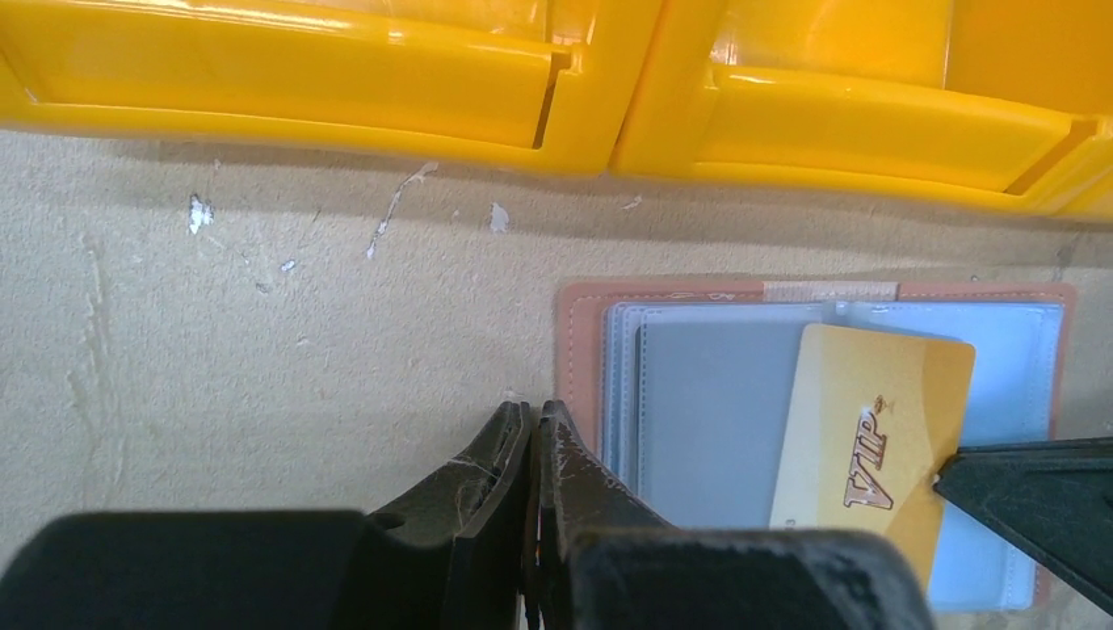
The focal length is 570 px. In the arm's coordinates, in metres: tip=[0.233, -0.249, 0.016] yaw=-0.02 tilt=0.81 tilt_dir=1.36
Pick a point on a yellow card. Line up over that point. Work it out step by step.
Yellow card: at (882, 383)
Where the gripper would land: (532, 411)
Gap right in the picture ≈ 0.098 m
Gap up in the picture ≈ 0.007 m
Picture right, in the arm's axes = (cos(yaw), sin(yaw)) = (cos(-0.02), sin(-0.02)) = (1.000, -0.020)
Picture up, in the arm's axes = (-sin(yaw), cos(yaw)) = (0.020, 1.000)
Move = gap right × picture right + gap up × picture up = 0.098 × (1.000, -0.020) + 0.007 × (0.020, 1.000) = (0.098, 0.005) m
Target = tip + move = (0.233, -0.249) + (0.098, 0.005) = (0.331, -0.244) m
Length of the move = √(0.098² + 0.005²) = 0.098 m
Lined up to begin with (within 0.02 m)? 0.098 ≥ 0.02, so no
